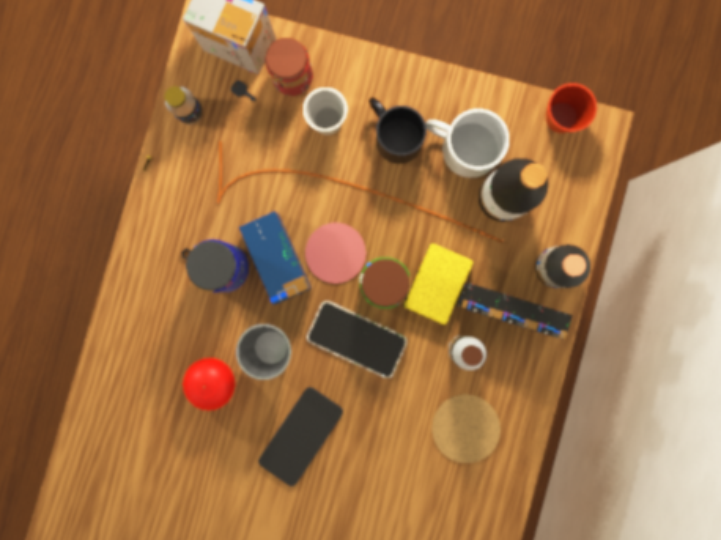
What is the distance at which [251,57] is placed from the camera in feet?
4.696

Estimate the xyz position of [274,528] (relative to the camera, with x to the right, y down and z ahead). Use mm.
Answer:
(-134, 401, 1529)

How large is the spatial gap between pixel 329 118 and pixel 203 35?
0.806 ft

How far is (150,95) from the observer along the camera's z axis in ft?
7.225

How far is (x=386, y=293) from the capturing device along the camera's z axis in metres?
1.416

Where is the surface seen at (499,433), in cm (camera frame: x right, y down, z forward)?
(21.4, 25.2, 152.5)

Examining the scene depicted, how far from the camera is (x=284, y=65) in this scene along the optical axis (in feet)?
4.650

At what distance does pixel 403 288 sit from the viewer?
141.6 cm

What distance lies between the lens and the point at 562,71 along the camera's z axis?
219.5 centimetres

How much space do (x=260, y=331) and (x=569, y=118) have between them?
0.588 meters

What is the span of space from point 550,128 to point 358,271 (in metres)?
0.378

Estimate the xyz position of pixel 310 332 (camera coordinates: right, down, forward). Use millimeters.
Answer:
(-78, 98, 1527)

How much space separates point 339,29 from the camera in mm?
2202

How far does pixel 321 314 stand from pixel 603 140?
521mm

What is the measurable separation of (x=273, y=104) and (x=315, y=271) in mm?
277

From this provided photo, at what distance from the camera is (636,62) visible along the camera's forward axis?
2.194m

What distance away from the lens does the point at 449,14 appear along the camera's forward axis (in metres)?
2.200

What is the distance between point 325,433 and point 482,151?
1.660ft
